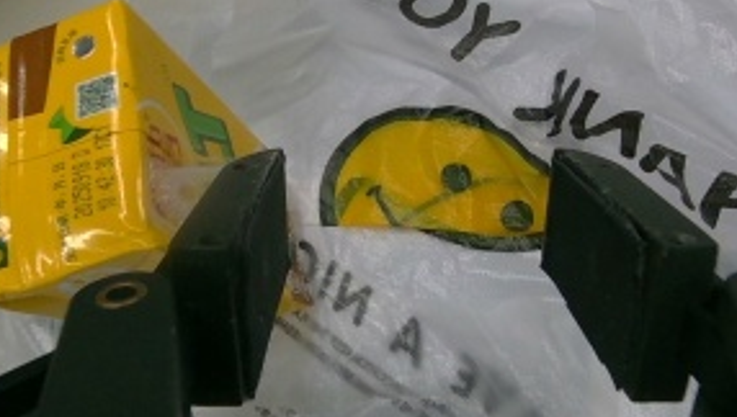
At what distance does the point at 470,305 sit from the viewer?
19.6cm

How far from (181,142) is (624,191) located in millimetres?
101

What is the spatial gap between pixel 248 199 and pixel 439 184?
134 mm

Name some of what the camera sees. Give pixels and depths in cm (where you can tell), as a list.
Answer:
- clear plastic bag (560, 32)
- small yellow carton (83, 176): 11.5 cm

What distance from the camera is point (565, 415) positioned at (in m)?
0.18

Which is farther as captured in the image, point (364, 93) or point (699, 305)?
point (364, 93)

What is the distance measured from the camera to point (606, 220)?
0.274 feet

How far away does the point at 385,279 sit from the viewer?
20.5 centimetres

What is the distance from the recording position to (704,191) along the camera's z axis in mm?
165

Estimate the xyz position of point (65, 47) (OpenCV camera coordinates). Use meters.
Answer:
(-0.069, -0.037, 0.127)

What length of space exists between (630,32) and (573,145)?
0.05m

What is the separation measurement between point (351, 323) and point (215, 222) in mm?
131

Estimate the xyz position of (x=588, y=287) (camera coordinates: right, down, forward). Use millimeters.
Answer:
(36, 13, 91)

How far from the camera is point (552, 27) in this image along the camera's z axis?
0.21 m

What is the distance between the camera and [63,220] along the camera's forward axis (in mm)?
113

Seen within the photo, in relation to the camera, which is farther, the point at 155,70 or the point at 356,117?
the point at 356,117

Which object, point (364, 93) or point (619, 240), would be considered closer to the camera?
point (619, 240)

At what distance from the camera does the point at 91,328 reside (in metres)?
0.07
